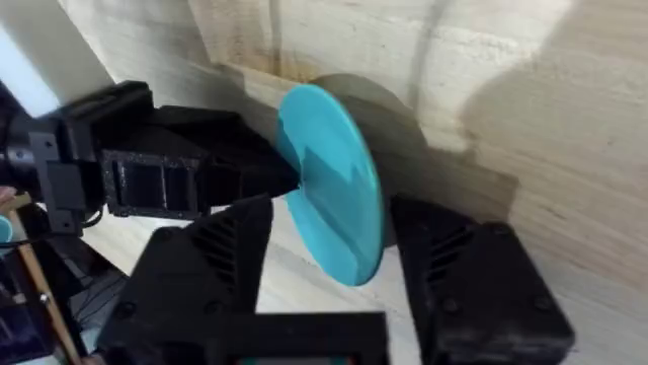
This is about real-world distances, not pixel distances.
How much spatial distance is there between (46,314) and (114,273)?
4.026 ft

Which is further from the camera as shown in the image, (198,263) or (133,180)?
(133,180)

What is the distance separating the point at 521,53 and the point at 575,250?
94 mm

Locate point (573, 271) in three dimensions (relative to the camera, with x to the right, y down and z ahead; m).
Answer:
(0.116, 0.045, 0.175)

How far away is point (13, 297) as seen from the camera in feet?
4.152

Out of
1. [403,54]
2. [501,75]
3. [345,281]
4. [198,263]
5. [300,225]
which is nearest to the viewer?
[198,263]

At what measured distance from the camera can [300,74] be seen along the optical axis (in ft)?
0.719

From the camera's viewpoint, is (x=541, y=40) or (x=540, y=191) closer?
(x=541, y=40)

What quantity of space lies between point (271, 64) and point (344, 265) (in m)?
0.129

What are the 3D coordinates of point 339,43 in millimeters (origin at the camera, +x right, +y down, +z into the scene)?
(6, -71, 196)

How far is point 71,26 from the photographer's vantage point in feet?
0.700

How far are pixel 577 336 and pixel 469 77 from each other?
0.142 meters

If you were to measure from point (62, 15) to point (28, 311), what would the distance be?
1.528m

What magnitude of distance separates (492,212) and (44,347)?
176.6cm

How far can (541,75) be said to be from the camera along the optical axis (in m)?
0.150

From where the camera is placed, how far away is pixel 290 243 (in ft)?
0.953

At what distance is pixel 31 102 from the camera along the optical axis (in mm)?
187

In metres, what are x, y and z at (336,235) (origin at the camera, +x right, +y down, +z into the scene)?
(0.005, 0.034, 0.214)

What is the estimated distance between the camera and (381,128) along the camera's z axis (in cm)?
20.2

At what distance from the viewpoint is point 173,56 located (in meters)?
0.280

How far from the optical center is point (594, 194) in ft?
0.514

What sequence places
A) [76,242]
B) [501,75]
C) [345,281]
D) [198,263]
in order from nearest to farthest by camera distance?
[198,263] → [501,75] → [345,281] → [76,242]

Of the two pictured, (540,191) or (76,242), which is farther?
(76,242)
